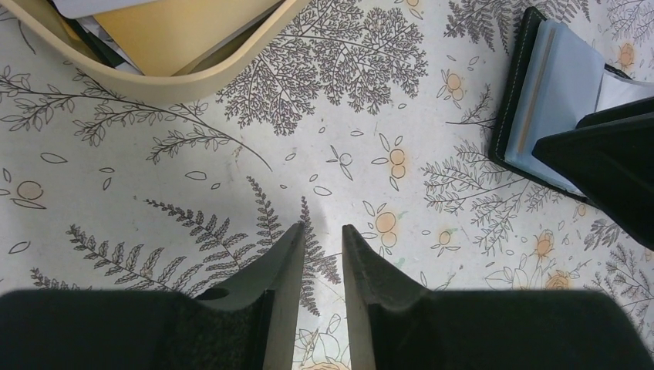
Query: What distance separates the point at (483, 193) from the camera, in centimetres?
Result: It's roughly 20.8 centimetres from the lens.
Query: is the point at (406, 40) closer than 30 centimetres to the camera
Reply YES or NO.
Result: YES.
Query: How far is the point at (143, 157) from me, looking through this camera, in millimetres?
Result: Looks like 136 millimetres.
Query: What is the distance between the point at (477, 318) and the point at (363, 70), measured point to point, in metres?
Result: Roughly 0.160 metres in a straight line.
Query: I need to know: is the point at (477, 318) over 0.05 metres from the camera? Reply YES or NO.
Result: NO.
